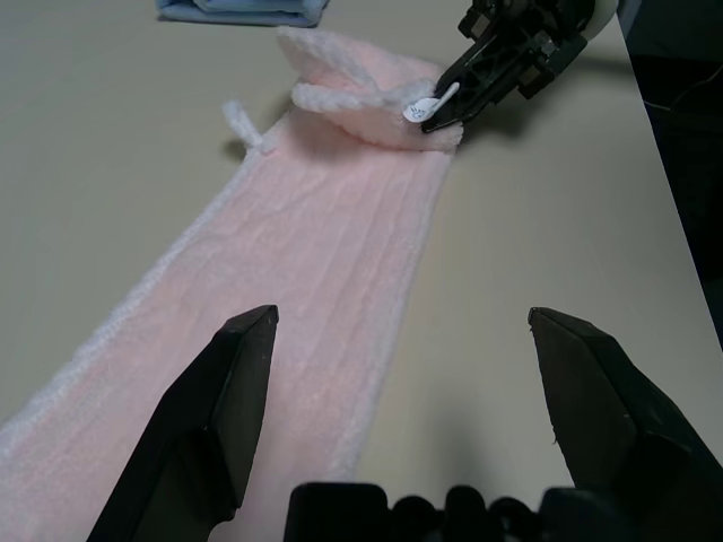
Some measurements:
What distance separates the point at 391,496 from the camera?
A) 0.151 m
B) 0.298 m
A) 0.151 m
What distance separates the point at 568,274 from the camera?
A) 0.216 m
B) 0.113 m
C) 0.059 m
A) 0.216 m
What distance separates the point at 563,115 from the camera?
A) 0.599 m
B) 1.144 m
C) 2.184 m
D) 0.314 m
D) 0.314 m
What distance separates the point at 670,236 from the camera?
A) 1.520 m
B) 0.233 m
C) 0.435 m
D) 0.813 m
B) 0.233 m
